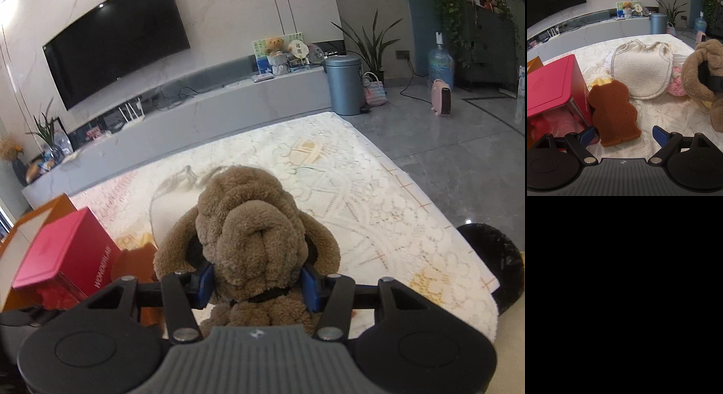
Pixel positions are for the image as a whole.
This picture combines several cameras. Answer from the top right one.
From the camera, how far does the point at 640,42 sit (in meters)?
0.235

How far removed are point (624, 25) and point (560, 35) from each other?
37.54 inches

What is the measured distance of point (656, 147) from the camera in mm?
173

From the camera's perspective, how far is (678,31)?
181.1 centimetres

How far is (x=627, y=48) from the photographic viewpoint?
23.7cm

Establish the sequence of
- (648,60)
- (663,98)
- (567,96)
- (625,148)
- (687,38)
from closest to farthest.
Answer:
1. (567,96)
2. (625,148)
3. (648,60)
4. (663,98)
5. (687,38)

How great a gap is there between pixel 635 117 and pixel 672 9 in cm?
216.1

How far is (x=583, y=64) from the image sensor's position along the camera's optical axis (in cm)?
36.9

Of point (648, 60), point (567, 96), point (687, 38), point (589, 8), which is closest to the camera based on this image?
point (567, 96)

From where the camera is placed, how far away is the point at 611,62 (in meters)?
0.238

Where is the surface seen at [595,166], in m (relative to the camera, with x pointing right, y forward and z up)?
(-0.016, 0.054, -0.039)

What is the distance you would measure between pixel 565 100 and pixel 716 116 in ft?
0.587

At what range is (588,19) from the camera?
4.656ft

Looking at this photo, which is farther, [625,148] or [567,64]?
[625,148]

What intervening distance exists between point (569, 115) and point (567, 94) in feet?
0.098

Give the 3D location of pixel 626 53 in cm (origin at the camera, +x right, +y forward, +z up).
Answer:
(0.3, 23.2, 9.8)

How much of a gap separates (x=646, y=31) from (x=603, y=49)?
147.5cm

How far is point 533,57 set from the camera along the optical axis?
1.288 meters

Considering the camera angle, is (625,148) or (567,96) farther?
(625,148)

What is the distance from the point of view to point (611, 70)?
0.243 metres

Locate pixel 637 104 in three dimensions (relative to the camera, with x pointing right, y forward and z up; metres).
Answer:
(0.026, 0.234, -0.014)

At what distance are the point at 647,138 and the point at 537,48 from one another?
6.357 ft

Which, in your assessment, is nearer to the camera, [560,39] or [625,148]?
[625,148]
